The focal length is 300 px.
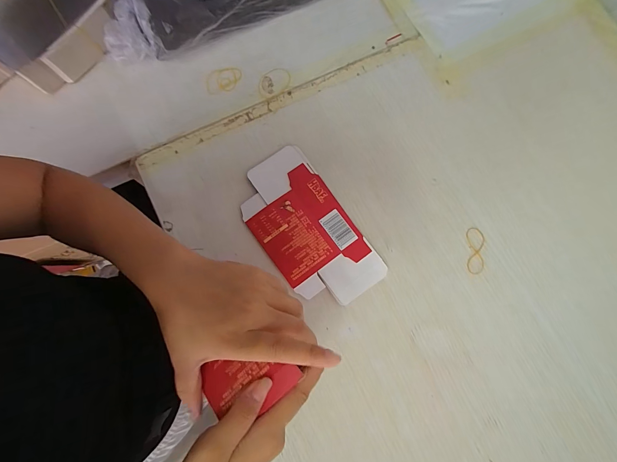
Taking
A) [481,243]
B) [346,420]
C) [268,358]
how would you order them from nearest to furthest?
[268,358] → [346,420] → [481,243]

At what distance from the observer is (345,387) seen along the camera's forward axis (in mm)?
329

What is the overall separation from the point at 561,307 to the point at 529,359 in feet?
0.249

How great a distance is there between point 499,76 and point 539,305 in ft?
0.996

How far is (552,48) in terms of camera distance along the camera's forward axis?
40.8 centimetres

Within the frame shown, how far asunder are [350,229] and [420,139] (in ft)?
0.515

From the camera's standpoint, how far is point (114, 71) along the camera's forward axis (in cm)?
39.3

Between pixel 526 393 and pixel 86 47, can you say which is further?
pixel 86 47

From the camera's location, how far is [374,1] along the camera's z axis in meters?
0.425

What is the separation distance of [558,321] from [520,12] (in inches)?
17.02

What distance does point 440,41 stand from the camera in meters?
0.418

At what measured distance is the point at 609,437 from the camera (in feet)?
1.050

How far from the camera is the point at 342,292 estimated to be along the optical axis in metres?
0.343

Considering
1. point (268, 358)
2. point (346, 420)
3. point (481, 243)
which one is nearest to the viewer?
point (268, 358)

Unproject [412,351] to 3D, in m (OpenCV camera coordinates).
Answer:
(0.118, 0.137, 0.336)

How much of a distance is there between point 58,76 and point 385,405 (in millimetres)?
560

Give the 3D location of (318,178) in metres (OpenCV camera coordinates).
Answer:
(0.013, -0.066, 0.369)

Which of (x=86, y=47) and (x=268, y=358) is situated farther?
(x=86, y=47)

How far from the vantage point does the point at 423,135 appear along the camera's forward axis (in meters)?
0.392

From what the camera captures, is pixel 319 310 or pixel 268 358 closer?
pixel 268 358

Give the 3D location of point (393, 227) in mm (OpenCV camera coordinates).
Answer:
(104, -5, 365)

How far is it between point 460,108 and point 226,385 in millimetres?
428

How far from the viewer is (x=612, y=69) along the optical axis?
1.328ft
